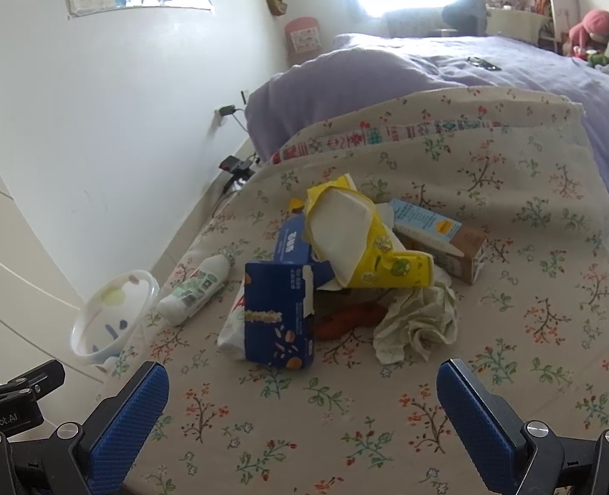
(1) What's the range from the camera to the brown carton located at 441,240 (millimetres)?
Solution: I'd estimate 237 mm.
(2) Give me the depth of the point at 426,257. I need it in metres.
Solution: About 0.203 m from the camera.
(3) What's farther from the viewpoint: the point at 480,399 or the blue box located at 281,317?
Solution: the blue box located at 281,317
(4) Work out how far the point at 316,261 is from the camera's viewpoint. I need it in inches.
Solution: It's about 9.4 in away.
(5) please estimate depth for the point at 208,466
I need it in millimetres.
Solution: That's 160 mm.
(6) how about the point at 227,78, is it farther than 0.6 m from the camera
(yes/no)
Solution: yes
